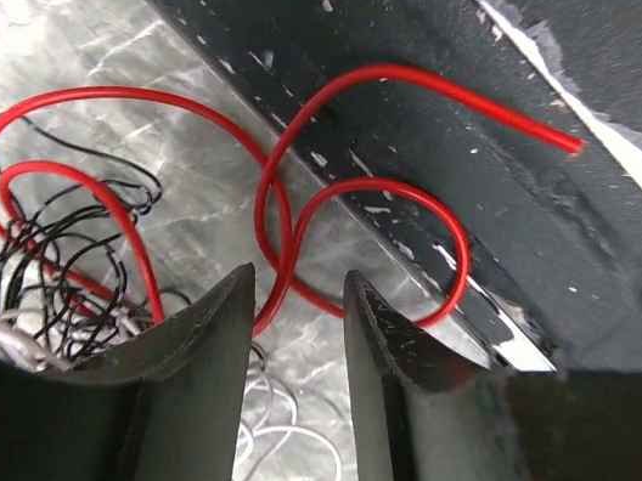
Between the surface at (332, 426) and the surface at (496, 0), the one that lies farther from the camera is the surface at (332, 426).
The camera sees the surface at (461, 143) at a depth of 0.130 metres.
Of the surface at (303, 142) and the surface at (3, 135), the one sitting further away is the surface at (3, 135).
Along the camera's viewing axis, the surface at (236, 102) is 0.143 metres out.
